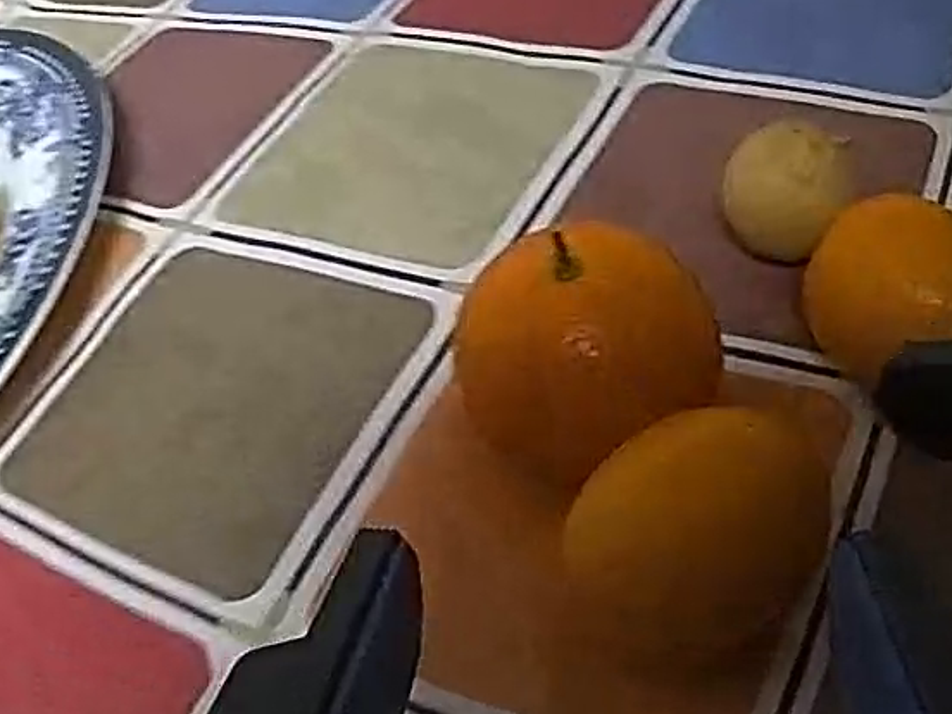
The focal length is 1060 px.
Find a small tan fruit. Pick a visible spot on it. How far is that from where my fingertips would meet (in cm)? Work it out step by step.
Where the fingertips would meet: pixel (620, 561), depth ≈ 13.1 cm
Small tan fruit: pixel (783, 183), depth ≈ 18.1 cm
Forward = object depth - fingertip depth = 18.1 - 13.1 = 5.0 cm
Right of the fingertips ≈ 2.8 cm
Down from the fingertips ≈ -5.2 cm
Distance = √(forward² + right² + down²) = √(5.0² + 2.8² + (-5.2)²) = 7.7 cm
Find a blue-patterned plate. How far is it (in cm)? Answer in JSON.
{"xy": [35, 161], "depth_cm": 23.1}
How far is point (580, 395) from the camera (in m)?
0.146
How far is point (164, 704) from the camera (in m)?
0.144
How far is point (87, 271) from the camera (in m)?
0.216
